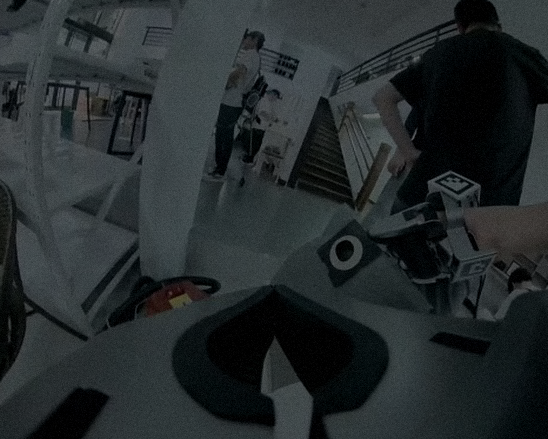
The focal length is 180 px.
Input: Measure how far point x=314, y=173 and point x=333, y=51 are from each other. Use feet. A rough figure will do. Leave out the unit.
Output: 16
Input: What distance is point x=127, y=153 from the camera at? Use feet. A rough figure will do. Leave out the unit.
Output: 5
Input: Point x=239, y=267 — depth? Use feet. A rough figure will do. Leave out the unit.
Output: 4
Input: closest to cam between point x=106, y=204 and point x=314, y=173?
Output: point x=106, y=204
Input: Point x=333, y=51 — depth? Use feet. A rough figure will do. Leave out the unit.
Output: 14
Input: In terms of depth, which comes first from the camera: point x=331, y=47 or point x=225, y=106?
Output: point x=225, y=106
